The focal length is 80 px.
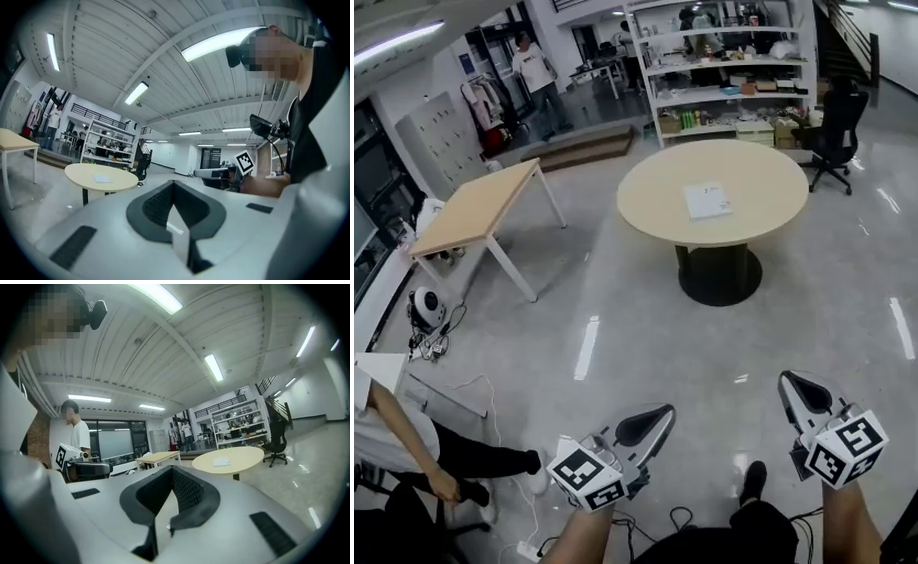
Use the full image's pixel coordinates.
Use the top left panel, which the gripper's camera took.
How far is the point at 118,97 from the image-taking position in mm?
2287

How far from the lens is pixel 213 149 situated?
5.861m

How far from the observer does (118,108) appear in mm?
3202

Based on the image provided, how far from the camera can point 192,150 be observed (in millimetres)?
5650

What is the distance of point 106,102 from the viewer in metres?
2.792

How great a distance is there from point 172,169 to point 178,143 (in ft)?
6.781

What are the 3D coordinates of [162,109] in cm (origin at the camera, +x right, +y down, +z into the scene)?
(-48.5, -121.0, 310.6)

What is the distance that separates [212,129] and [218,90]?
95.64 inches

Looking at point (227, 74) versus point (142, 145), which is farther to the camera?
point (142, 145)

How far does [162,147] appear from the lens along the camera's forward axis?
6632 millimetres

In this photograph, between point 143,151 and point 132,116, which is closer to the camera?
point 132,116

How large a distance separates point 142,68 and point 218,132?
4016 millimetres

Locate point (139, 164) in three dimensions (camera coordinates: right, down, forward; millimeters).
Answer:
(-1014, 689, 2217)

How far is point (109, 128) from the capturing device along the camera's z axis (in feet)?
9.555

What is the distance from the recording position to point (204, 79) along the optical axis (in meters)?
1.596

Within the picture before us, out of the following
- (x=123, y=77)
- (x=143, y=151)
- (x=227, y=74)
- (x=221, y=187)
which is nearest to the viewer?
(x=221, y=187)

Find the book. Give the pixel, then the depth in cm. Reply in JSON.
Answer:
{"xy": [101, 178], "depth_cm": 69.5}

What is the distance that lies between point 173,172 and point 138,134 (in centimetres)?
379.8
